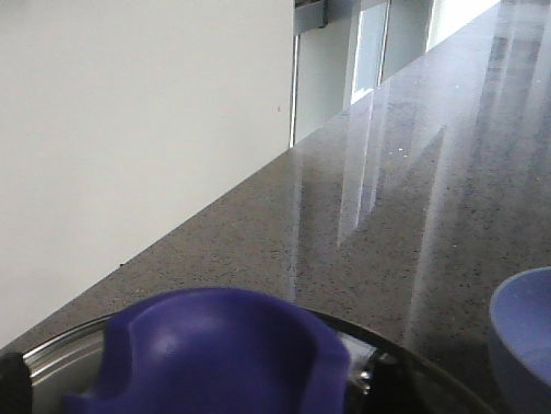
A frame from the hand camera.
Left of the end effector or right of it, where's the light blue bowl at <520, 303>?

right

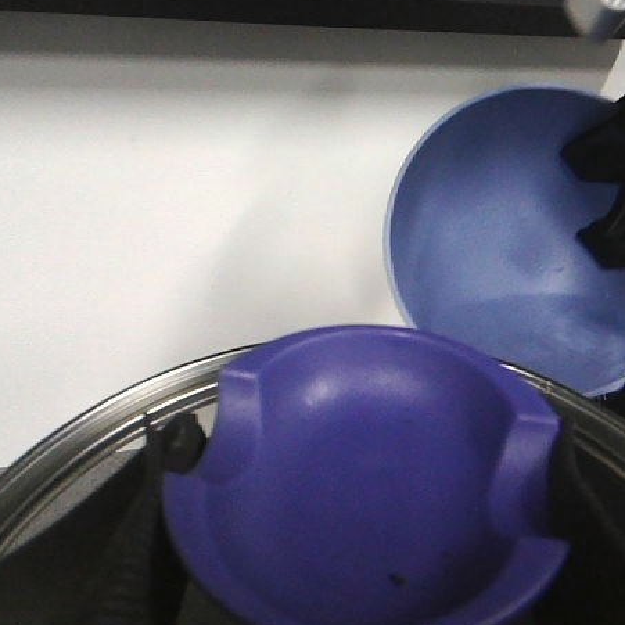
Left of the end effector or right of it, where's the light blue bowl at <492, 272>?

right

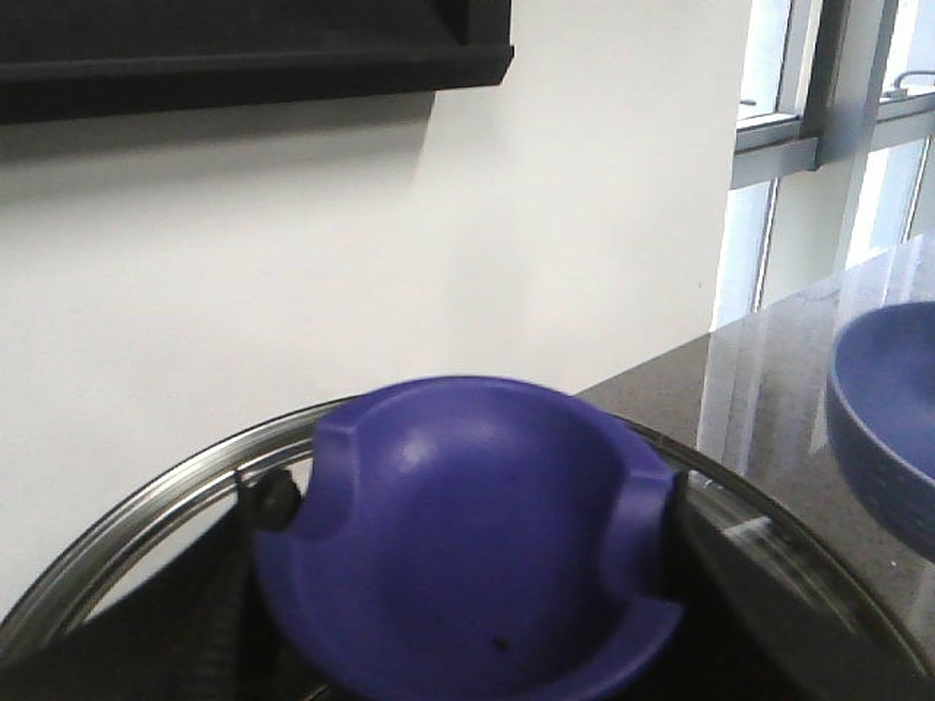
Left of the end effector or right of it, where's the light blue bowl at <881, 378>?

right

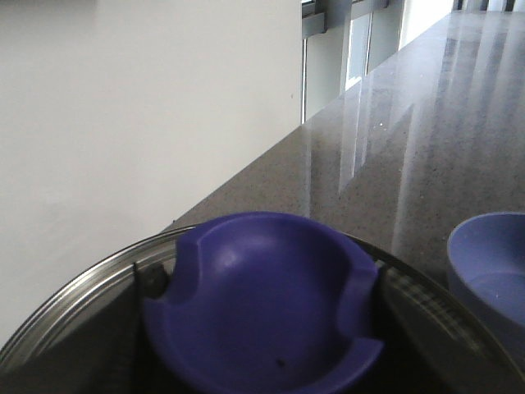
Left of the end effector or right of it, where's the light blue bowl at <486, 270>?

right

